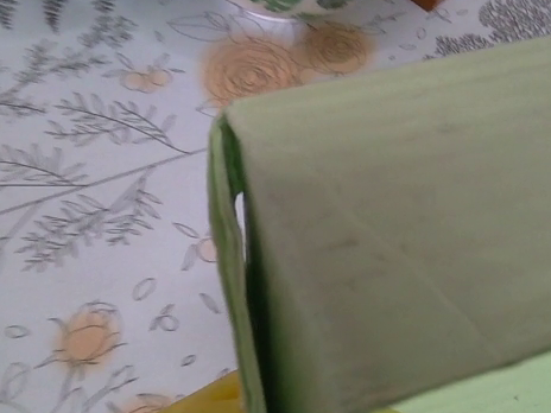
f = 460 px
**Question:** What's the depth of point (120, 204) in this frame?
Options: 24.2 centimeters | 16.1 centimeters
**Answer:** 16.1 centimeters

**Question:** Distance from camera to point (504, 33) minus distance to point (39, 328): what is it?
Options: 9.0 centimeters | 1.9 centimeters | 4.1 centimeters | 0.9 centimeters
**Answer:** 9.0 centimeters

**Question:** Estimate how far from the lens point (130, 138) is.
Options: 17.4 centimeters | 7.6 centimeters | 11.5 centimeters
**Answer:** 17.4 centimeters

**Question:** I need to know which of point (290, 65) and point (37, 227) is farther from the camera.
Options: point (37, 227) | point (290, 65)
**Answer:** point (290, 65)

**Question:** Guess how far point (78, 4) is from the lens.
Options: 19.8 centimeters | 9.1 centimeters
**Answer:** 19.8 centimeters

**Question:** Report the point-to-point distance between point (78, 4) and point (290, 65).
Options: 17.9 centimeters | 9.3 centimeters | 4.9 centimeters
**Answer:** 9.3 centimeters

